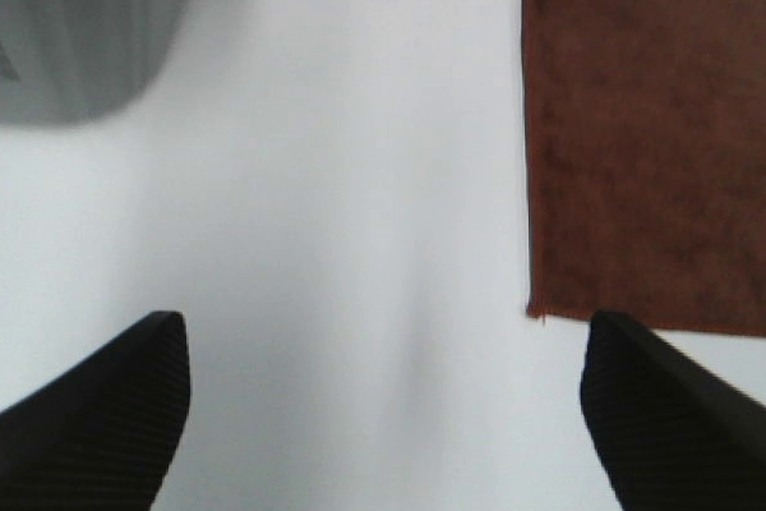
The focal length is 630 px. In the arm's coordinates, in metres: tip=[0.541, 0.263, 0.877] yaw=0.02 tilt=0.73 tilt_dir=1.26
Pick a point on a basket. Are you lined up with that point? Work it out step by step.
Basket: pixel (78, 15)
Where the gripper would land if it went straight down: (279, 381)
Gap right in the image ~ -0.071 m
Gap up in the image ~ 0.083 m
Image right, in the arm's axes = (cos(yaw), sin(yaw)) = (cos(0.02), sin(0.02)) = (1.000, 0.020)
Image up, in the arm's axes = (-sin(yaw), cos(yaw)) = (-0.020, 1.000)
Move = gap right * image right + gap up * image up = -0.071 * (1.000, 0.020) + 0.083 * (-0.020, 1.000) = (-0.073, 0.082) m
Goal = tip + move = (0.541, 0.263) + (-0.073, 0.082) = (0.468, 0.345) m
Length of the move = sqrt((-0.073)**2 + 0.082**2) = 0.110 m
Lined up (within 0.02 m)? 0.110 >= 0.02, so no
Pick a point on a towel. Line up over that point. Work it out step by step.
Towel: pixel (659, 118)
Where the gripper would land if it went straight down: (279, 381)
Gap right in the image ~ 0.209 m
Gap up in the image ~ 0.148 m
Image right, in the arm's axes = (cos(yaw), sin(yaw)) = (cos(0.02), sin(0.02)) = (1.000, 0.020)
Image up, in the arm's axes = (-sin(yaw), cos(yaw)) = (-0.020, 1.000)
Move = gap right * image right + gap up * image up = 0.209 * (1.000, 0.020) + 0.148 * (-0.020, 1.000) = (0.206, 0.152) m
Goal = tip + move = (0.541, 0.263) + (0.206, 0.152) = (0.747, 0.415) m
Length of the move = sqrt(0.206**2 + 0.152**2) = 0.256 m
Lined up before moving (within 0.02 m)? 0.256 >= 0.02, so no
